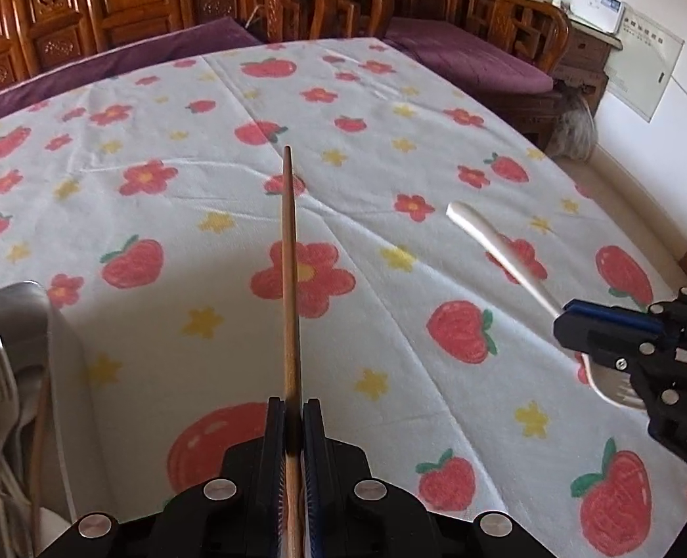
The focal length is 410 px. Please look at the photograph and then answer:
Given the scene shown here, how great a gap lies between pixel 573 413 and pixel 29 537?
0.348 meters

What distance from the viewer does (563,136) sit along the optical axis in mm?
1476

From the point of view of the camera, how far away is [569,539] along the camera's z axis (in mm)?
181

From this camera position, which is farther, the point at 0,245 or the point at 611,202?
the point at 611,202

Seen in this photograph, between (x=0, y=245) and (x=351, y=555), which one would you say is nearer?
(x=351, y=555)

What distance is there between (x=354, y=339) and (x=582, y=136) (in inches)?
68.66

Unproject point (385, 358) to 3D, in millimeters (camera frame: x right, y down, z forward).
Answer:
(27, 49, 247)

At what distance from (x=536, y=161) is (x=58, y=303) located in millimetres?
511

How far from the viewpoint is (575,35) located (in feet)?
3.616

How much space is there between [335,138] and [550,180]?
25.1cm

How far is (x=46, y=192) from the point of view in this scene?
314mm

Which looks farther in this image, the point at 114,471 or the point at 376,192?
the point at 376,192

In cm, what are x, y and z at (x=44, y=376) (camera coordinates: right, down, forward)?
(-18.4, 5.8, 19.4)

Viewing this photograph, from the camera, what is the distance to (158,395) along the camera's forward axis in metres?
0.211

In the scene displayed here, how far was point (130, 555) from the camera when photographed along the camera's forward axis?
54 mm

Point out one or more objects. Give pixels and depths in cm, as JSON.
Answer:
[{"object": "tablecloth", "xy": [177, 232], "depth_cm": 29.4}, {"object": "wooden chopstick", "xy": [292, 285], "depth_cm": 15.3}]

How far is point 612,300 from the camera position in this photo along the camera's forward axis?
1.021 feet

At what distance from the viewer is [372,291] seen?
28.0 centimetres
